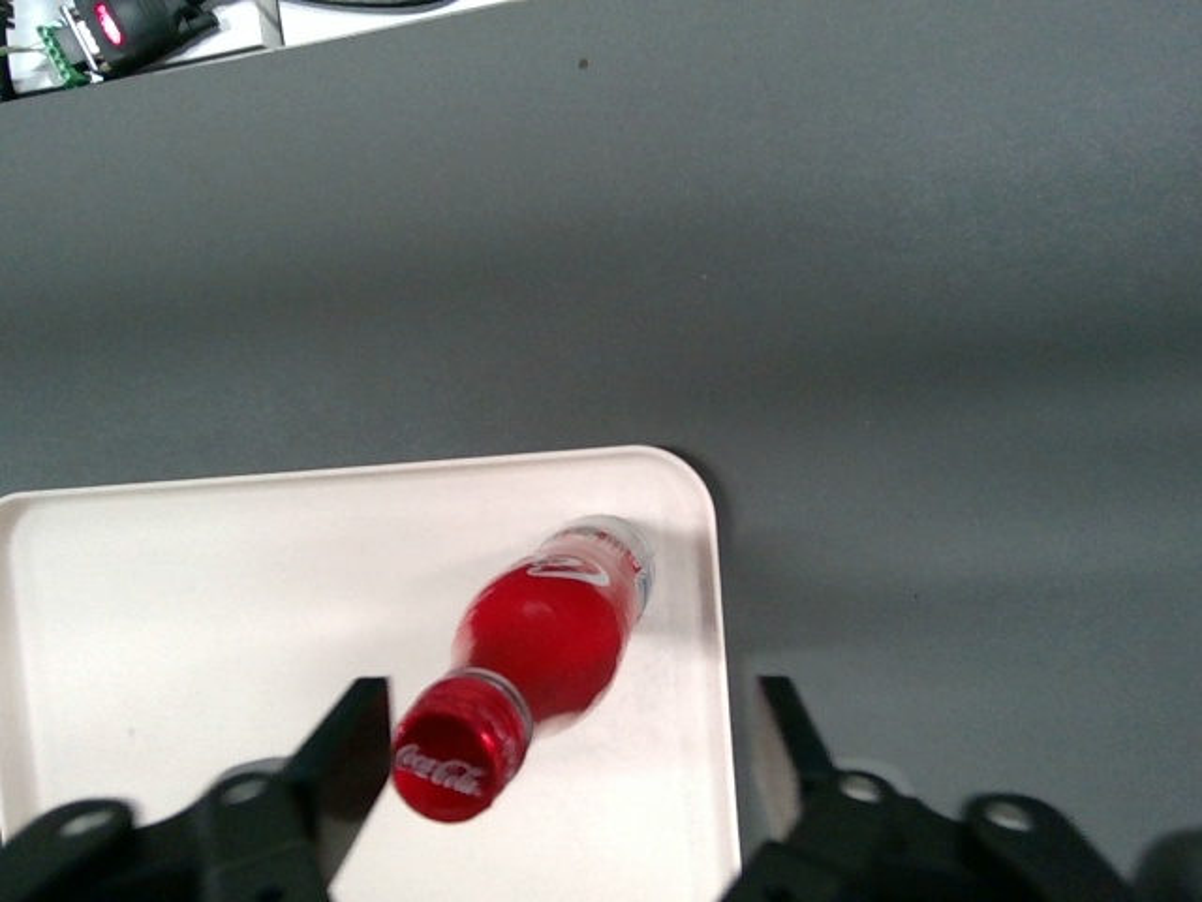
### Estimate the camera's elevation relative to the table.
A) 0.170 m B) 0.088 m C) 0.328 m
C

